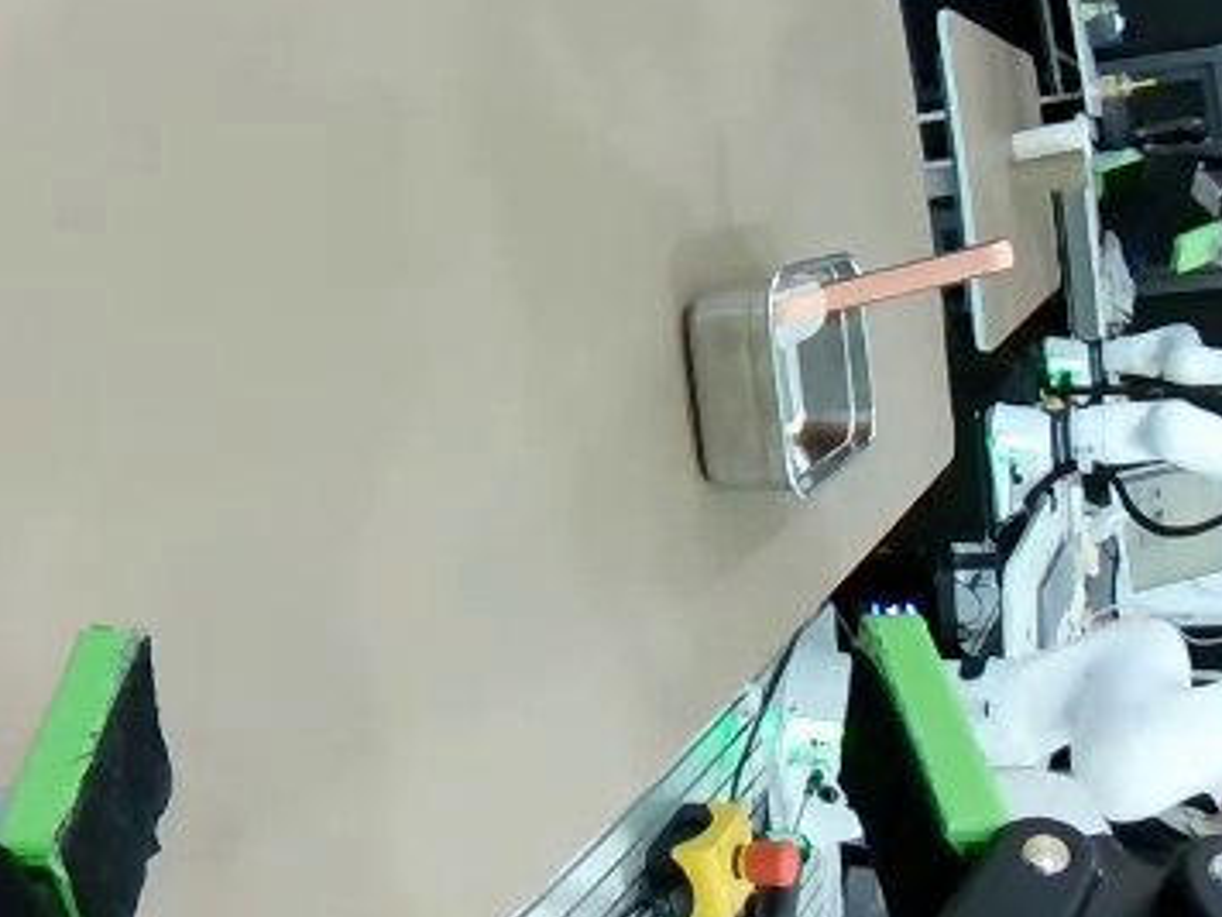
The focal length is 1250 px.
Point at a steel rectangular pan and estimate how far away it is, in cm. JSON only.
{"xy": [739, 393], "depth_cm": 65.6}
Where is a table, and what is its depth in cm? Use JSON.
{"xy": [152, 84], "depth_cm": 36.8}
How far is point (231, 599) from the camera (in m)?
0.376
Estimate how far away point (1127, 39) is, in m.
4.219
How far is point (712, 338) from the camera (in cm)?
66.7
